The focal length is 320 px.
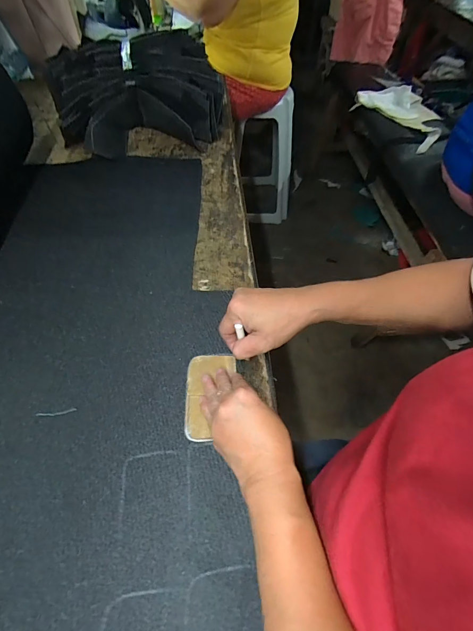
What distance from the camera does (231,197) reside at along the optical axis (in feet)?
1.967

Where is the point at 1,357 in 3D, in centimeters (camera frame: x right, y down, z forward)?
(-29.6, 5.3, 40.4)

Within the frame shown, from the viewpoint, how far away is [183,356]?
402mm

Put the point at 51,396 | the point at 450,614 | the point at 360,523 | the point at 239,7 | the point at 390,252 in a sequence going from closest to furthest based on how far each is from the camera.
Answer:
the point at 450,614
the point at 360,523
the point at 51,396
the point at 239,7
the point at 390,252

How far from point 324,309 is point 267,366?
113 millimetres

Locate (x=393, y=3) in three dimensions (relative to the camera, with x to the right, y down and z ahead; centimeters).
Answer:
(67.9, -135.0, 139.4)

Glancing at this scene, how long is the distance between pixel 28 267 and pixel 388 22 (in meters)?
1.863

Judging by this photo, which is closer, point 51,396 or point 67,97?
point 51,396

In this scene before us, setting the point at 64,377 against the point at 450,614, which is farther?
the point at 64,377

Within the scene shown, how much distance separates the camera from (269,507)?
25.4 cm

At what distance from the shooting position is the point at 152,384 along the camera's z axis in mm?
381

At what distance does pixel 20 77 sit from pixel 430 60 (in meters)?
2.416

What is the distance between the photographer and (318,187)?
1877 millimetres

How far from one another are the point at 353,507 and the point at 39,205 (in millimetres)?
636

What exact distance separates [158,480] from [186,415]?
0.069 meters

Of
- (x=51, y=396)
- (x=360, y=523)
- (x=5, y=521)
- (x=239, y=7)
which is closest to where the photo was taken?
(x=360, y=523)

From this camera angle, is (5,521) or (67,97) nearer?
(5,521)

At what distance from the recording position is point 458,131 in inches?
36.09

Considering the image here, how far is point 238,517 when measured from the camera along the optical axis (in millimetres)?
303

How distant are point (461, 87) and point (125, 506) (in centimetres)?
268.5

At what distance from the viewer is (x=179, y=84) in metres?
0.648

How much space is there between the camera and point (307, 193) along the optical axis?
1848mm

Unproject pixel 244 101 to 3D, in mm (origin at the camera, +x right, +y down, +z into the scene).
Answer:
(30, -827, 1242)
